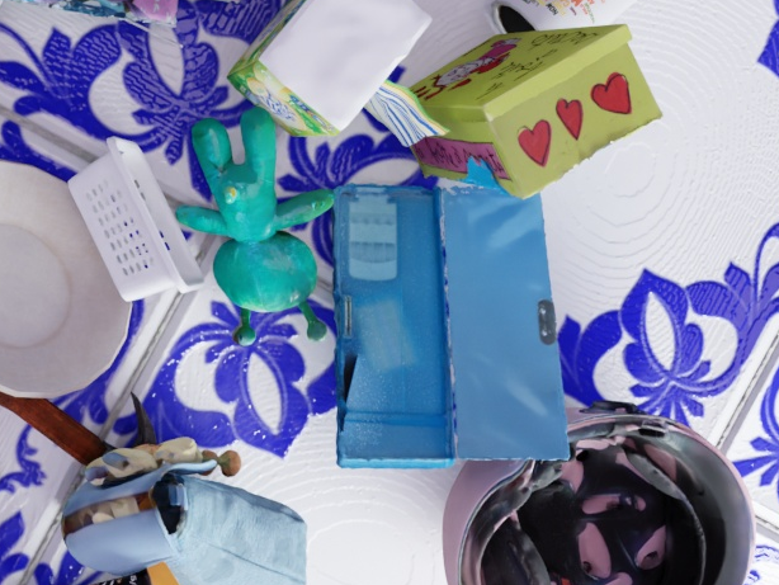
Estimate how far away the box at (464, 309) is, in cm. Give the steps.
Edges: (450, 186), (450, 466)
Actual size: about 21.9 cm
Apparent size = 466 - 186 = 280 px
Focal length: about 1160 px
Depth = focal length * actual size / apparent size = 1160 * 21.9 / 280 = 90.7 cm
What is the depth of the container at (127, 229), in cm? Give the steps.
Edges: (109, 137), (183, 292)
Actual size: about 13.2 cm
Apparent size = sqrt((183 - 109)^2 + (292 - 137)^2) = 172 px
Depth = focal length * actual size / apparent size = 1160 * 13.2 / 172 = 89.0 cm
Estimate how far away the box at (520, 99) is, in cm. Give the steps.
Edges: (416, 160), (629, 32)
Actual size: about 18.7 cm
Apparent size = sqrt((629 - 416)^2 + (160 - 32)^2) = 249 px
Depth = focal length * actual size / apparent size = 1160 * 18.7 / 249 = 87.1 cm
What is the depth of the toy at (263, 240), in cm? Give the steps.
Edges: (256, 106), (242, 346)
Actual size: about 18.9 cm
Apparent size = sqrt((256 - 242)^2 + (346 - 106)^2) = 240 px
Depth = focal length * actual size / apparent size = 1160 * 18.9 / 240 = 91.3 cm
